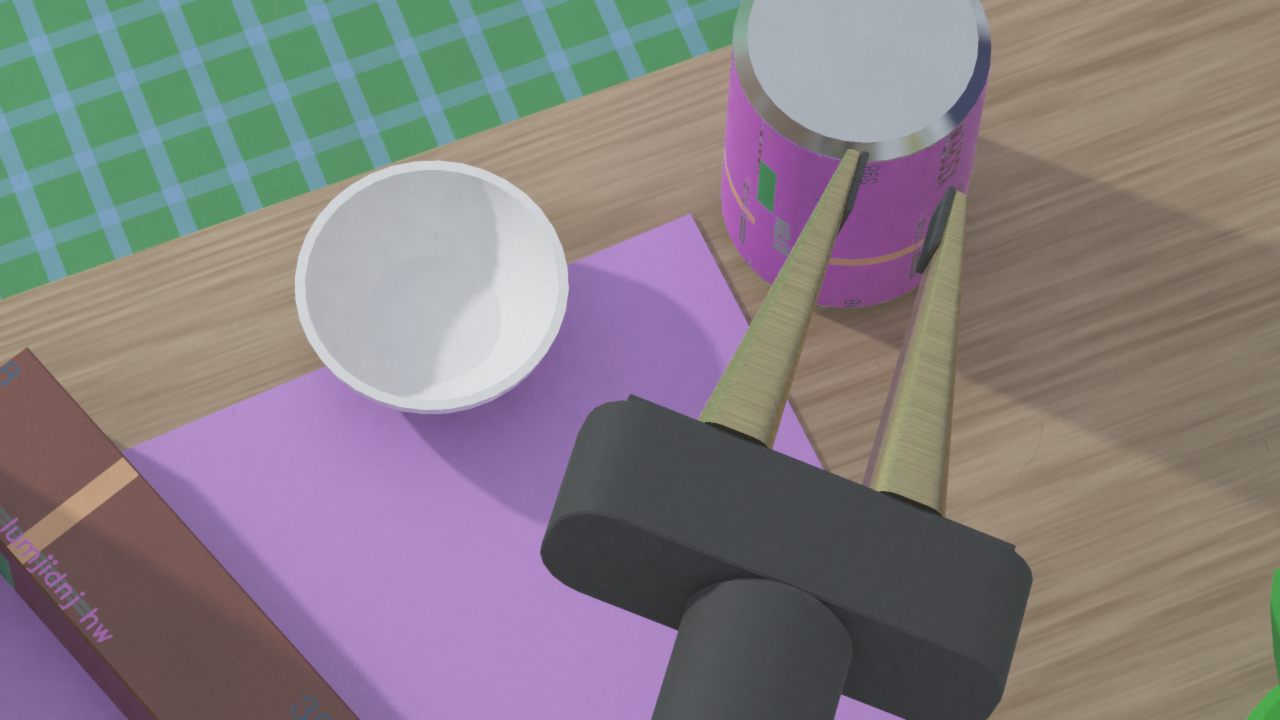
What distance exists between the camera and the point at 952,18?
5.110 ft

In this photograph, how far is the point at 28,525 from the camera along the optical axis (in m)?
1.569

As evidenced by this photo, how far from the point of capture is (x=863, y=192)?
61.50 inches

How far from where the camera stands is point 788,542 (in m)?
1.394

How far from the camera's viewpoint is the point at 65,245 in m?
2.546

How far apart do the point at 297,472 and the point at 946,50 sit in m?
0.233

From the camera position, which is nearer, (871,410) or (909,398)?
(909,398)

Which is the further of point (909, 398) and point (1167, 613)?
point (1167, 613)

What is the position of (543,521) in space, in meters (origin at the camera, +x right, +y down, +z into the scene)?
(-0.028, 0.048, 1.610)

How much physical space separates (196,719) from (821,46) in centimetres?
26.1

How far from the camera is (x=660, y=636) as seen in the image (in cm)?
159.6

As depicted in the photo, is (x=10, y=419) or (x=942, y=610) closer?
(x=942, y=610)

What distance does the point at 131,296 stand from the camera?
1.638m

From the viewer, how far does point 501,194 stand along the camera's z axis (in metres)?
1.622

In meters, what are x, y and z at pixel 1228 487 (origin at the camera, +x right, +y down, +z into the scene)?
(0.175, 0.038, 1.620)

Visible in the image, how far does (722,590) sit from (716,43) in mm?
1227

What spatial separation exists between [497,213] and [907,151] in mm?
146
